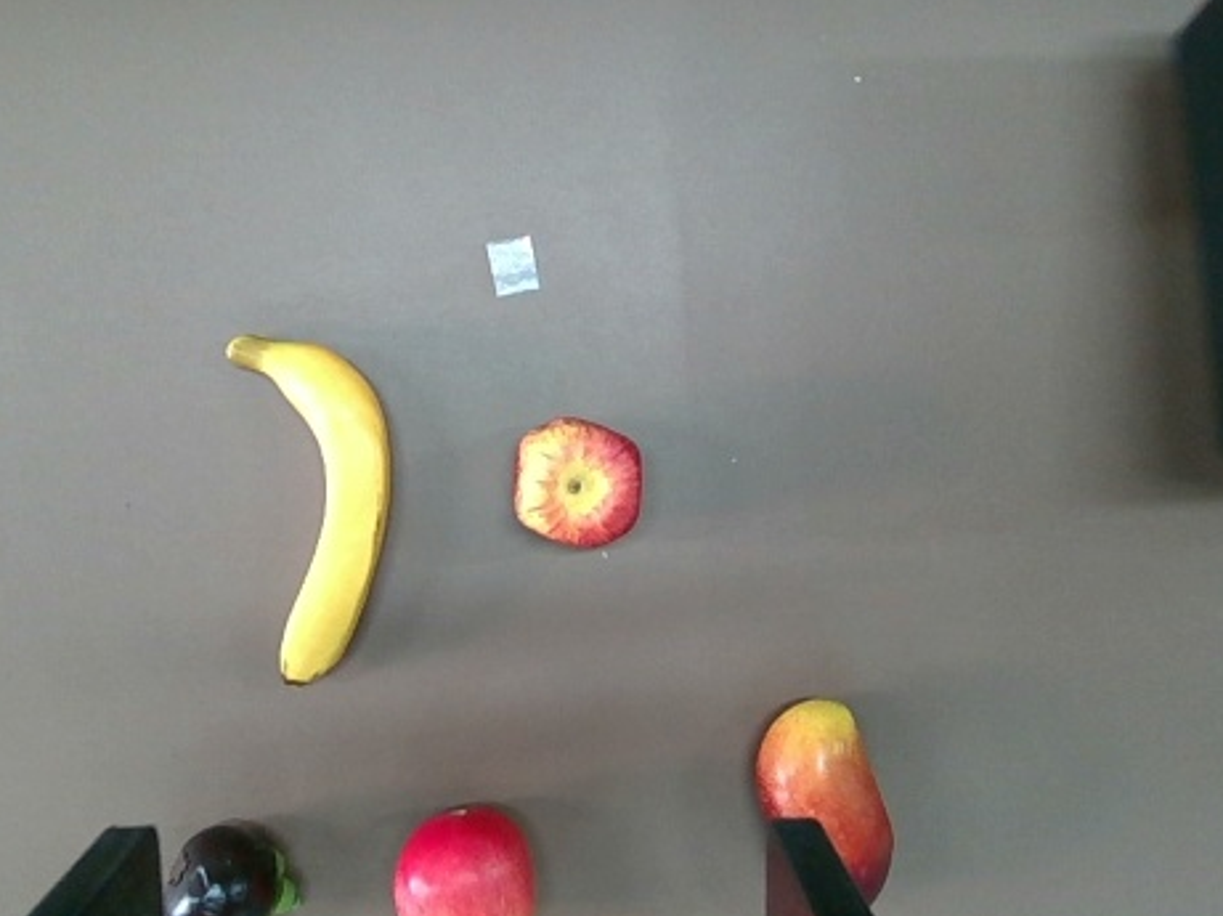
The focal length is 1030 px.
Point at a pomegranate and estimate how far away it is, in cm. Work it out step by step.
Location: (465, 864)
Edge pixels: (396, 889), (534, 889)
Span in pixels = 534 - 396 = 138 px
Actual span ≈ 7.2 cm
Depth = focal length · actual span / span in pixels = 1030 · 7.2 / 138 = 53.7 cm
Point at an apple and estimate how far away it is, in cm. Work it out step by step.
Location: (577, 465)
Edge pixels: (578, 418), (578, 545)
Span in pixels = 545 - 418 = 127 px
Actual span ≈ 6.4 cm
Depth = focal length · actual span / span in pixels = 1030 · 6.4 / 127 = 51.9 cm
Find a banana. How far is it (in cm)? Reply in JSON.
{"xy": [319, 381], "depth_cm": 54.2}
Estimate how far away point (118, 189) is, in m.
0.56
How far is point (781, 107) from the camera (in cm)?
56.5
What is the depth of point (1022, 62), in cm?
56.6
